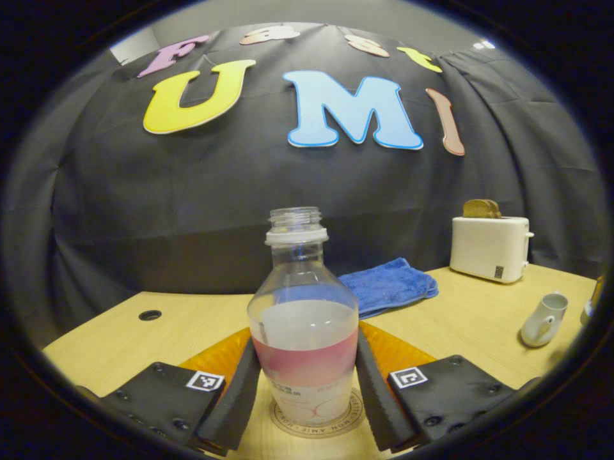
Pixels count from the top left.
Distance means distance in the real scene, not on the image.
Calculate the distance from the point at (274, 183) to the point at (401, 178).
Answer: Roughly 33.8 cm in a straight line.
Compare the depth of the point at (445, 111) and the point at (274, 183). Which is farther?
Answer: Probably the point at (445, 111).
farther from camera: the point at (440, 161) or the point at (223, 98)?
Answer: The point at (440, 161) is farther.
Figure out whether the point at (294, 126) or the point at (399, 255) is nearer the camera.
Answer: That's the point at (294, 126).
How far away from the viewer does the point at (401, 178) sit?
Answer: Close to 49.9 cm.
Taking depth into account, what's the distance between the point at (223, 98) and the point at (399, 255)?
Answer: Around 70.5 cm, point to point.
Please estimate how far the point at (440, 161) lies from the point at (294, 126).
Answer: Looks like 47.3 cm.
